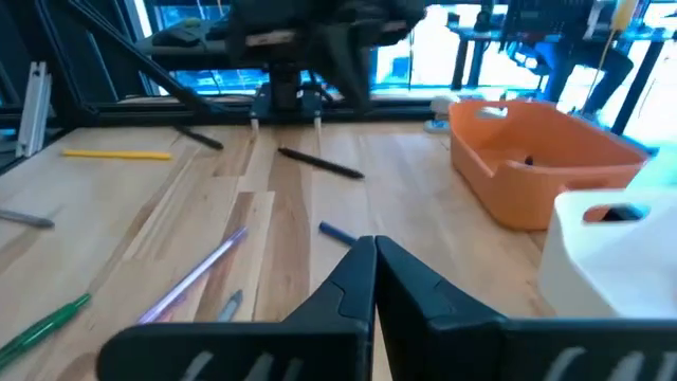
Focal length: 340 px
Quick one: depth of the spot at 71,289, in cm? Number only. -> 28.1
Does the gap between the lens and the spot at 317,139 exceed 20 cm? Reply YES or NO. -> YES.
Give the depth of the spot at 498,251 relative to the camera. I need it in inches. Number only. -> 12.9
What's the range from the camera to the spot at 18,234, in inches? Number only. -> 13.4
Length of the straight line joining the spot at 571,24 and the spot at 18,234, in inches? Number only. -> 100.3
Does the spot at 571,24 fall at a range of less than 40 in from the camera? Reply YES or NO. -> NO.
